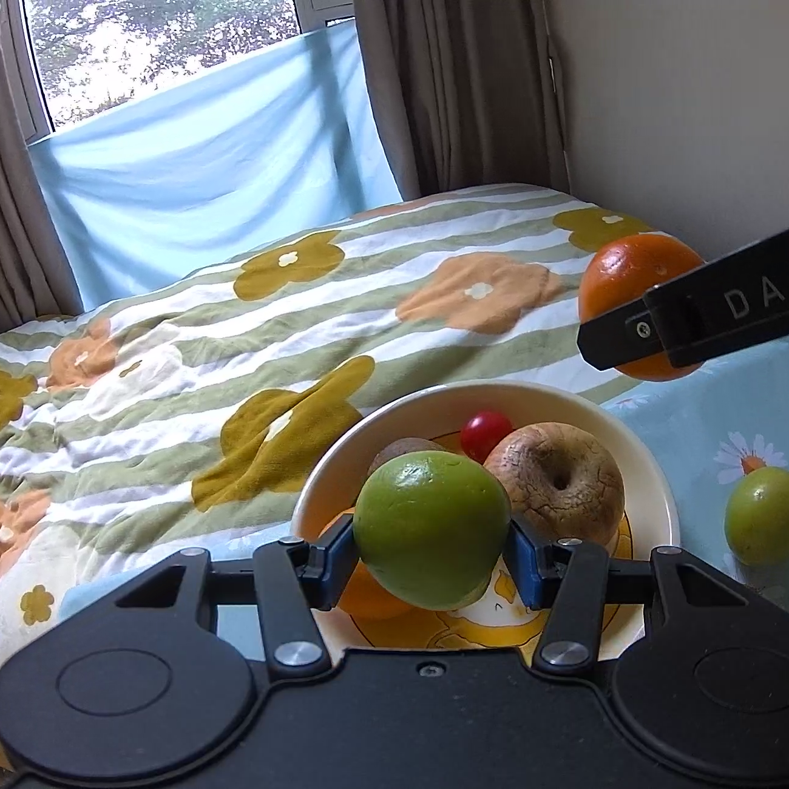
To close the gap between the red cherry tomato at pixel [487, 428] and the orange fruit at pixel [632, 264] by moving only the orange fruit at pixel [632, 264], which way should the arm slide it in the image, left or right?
left

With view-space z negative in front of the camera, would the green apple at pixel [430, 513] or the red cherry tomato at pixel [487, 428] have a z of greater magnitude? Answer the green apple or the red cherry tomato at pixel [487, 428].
the red cherry tomato

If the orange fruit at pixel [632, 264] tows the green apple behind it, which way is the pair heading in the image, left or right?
right

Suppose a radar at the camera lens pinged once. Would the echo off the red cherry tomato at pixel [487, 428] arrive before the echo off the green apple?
no

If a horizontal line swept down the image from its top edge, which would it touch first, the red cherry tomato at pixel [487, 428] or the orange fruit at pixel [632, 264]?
the orange fruit

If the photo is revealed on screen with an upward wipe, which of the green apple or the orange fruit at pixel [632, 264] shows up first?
the green apple

